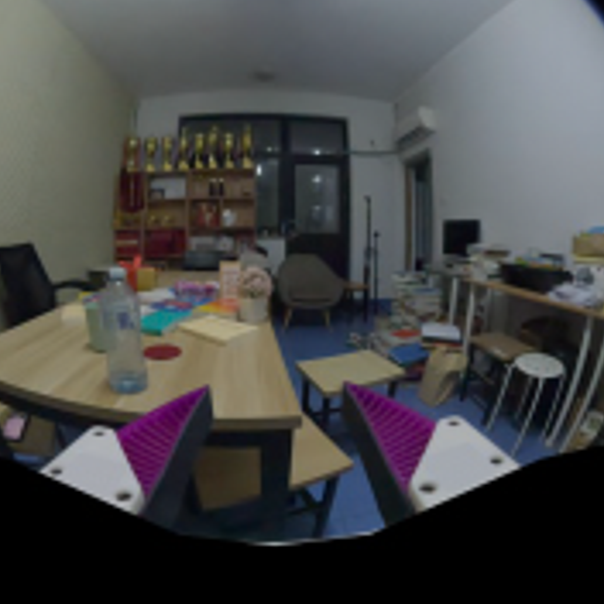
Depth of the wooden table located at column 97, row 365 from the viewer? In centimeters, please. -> 51.3
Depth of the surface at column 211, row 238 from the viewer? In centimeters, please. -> 348.1
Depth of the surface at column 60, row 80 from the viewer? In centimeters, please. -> 136.7
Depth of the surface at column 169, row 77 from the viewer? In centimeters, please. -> 267.0
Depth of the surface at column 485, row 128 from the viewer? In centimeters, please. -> 189.2
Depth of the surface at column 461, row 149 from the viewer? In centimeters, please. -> 236.0
